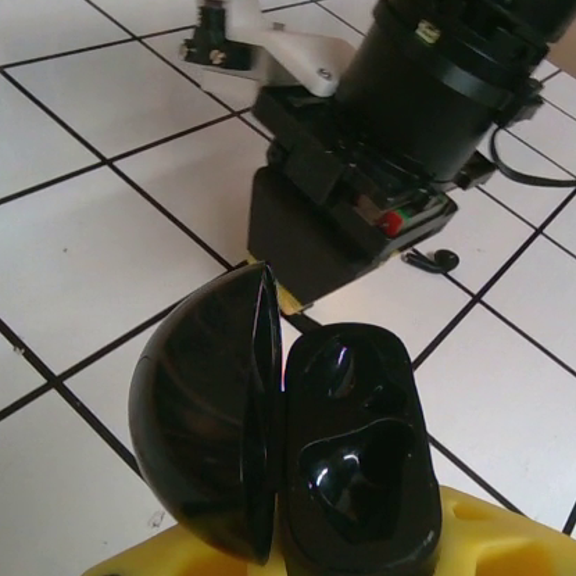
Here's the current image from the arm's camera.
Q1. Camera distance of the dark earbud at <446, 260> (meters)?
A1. 0.323 m from the camera.

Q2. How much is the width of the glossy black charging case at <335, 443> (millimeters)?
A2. Approximately 44 mm.

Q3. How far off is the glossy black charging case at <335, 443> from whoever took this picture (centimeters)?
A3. The glossy black charging case at <335, 443> sits about 7.5 cm away.

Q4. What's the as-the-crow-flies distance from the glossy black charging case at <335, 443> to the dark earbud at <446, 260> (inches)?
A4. I get 10.3 in.

